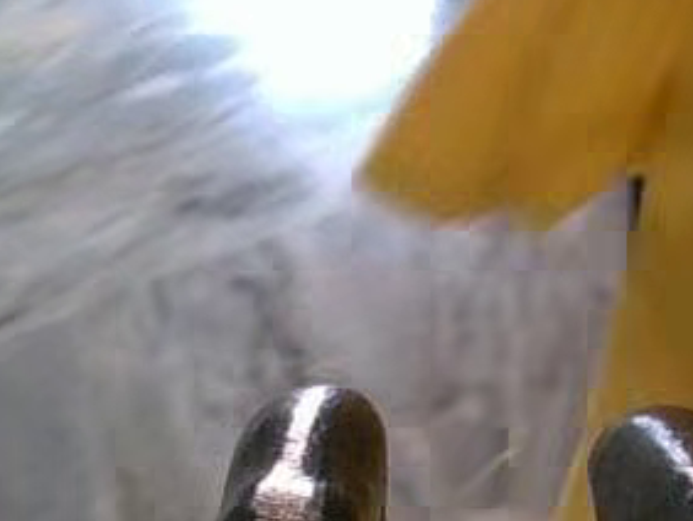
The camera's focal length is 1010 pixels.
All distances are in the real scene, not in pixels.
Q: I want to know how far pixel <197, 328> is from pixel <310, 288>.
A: Around 13.4 centimeters
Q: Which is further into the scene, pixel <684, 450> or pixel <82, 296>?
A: Pixel <82, 296>
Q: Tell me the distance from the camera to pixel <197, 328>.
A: Around 113.9 centimeters
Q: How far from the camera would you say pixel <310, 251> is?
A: Around 119.8 centimeters
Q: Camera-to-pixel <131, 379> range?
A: Around 110.0 centimeters
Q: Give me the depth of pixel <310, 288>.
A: Around 115.3 centimeters
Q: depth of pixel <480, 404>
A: Around 99.0 centimeters
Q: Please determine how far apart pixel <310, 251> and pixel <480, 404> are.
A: Around 31.1 centimeters
